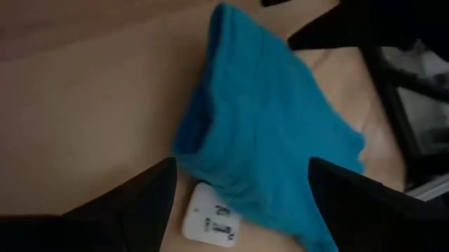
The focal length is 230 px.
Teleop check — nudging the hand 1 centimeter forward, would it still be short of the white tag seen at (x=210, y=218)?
yes
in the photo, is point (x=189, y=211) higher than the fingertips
No.
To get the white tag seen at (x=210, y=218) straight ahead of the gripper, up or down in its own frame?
You'd move down.
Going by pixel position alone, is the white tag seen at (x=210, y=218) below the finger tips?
Yes.
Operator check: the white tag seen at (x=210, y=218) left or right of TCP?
Hmm, left.
